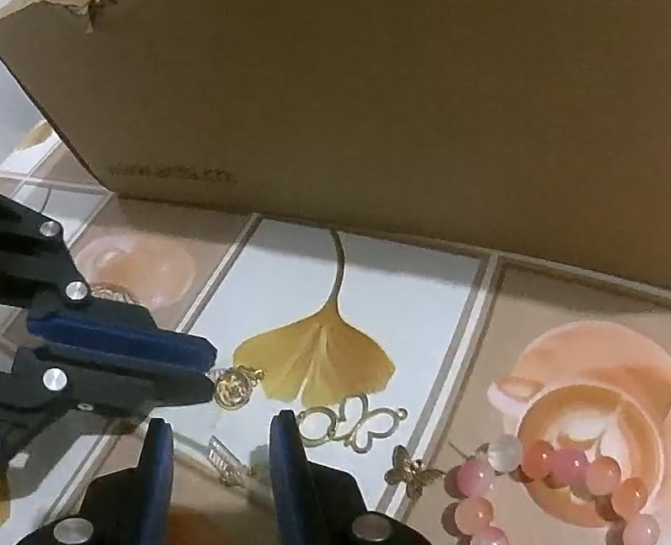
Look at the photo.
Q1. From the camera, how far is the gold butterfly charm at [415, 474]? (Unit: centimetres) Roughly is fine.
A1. 13cm.

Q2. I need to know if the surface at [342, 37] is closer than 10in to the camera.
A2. Yep.

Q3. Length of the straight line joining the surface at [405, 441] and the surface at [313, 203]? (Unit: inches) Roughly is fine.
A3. 4in.

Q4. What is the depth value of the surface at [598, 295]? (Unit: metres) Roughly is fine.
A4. 0.15m.

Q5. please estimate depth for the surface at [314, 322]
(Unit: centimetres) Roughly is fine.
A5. 17cm.

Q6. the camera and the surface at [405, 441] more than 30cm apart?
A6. Nope.

